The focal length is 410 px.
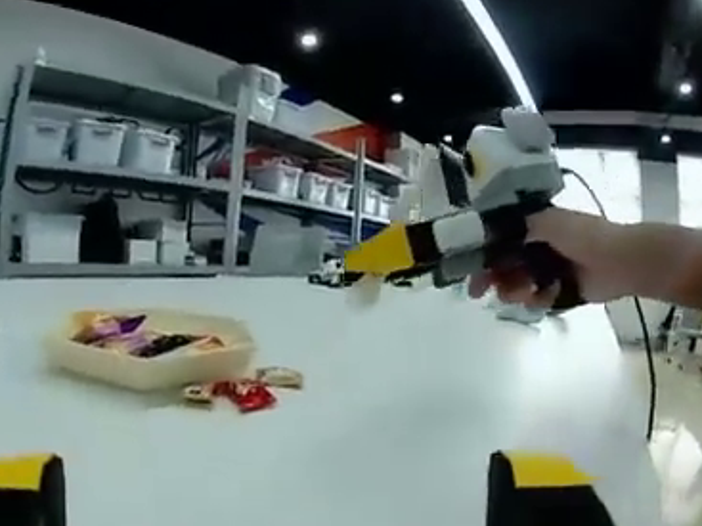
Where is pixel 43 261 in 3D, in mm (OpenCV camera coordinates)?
(-1579, -29, 1648)

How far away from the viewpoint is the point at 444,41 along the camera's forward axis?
132.52 inches

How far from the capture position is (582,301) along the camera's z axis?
0.28 m

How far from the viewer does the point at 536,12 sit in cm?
267.3

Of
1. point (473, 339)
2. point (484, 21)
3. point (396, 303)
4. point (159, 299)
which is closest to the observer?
point (473, 339)

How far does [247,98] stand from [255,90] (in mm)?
152

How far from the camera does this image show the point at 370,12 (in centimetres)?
299.5

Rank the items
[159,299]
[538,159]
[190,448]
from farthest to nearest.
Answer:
1. [159,299]
2. [538,159]
3. [190,448]

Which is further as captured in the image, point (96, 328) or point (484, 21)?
point (484, 21)

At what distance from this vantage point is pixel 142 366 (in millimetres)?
253

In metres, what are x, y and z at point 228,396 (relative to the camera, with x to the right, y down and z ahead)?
(-0.091, 0.102, 0.285)

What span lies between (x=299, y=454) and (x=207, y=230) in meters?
3.05

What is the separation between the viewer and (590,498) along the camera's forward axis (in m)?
0.07

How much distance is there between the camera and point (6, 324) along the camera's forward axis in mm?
372

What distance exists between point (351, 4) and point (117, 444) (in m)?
3.52

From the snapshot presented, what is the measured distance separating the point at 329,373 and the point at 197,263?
2.32 metres

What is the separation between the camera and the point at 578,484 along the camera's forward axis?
0.08m

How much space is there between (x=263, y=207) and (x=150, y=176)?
1.34 meters

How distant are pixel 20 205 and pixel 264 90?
1935mm

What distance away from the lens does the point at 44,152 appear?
160.0 cm

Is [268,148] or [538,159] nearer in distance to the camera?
[538,159]

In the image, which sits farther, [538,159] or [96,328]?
[96,328]

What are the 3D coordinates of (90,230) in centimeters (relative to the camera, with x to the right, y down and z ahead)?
(-157.5, -22.0, 209.6)
